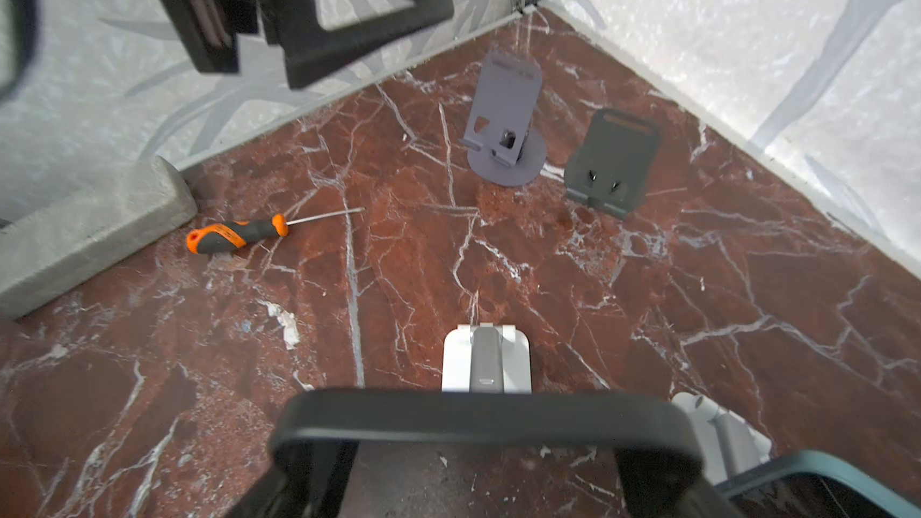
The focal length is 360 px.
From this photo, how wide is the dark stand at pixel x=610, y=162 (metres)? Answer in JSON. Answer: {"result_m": 0.063}
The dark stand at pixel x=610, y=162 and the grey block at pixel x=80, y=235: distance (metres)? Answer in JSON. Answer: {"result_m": 0.461}
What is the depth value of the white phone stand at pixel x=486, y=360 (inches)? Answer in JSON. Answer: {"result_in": 9.4}
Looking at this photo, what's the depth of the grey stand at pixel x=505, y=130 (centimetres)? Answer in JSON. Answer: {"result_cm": 33.6}
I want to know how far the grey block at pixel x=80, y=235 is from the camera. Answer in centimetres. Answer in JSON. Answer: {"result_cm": 30.8}
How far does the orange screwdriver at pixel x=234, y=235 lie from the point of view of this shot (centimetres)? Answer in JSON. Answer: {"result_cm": 32.3}
